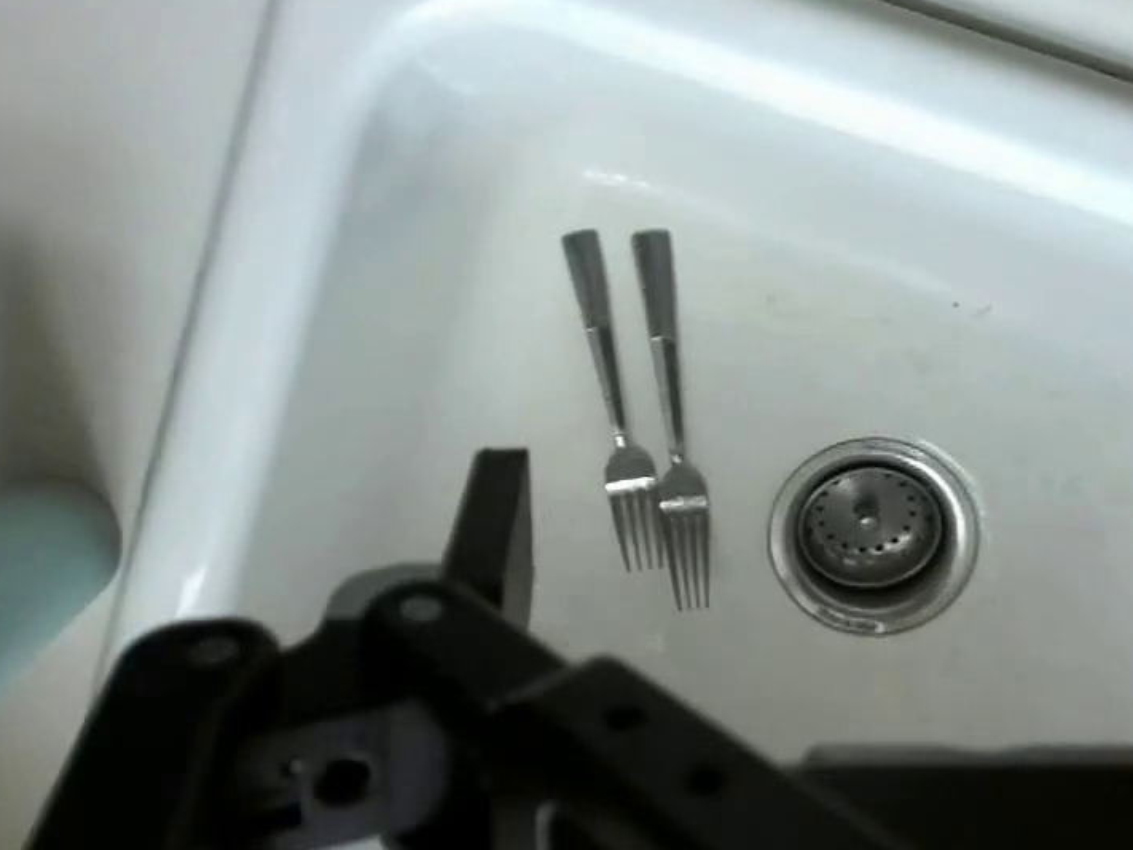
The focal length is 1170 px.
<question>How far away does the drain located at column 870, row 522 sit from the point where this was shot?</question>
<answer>Roughly 66.0 centimetres.</answer>
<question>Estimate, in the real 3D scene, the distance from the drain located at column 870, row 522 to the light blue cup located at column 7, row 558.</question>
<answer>The distance is about 43.5 centimetres.</answer>
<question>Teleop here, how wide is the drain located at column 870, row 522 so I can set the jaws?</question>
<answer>Approximately 11.5 centimetres.</answer>
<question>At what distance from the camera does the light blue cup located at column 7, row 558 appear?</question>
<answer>41.0 centimetres, roughly.</answer>
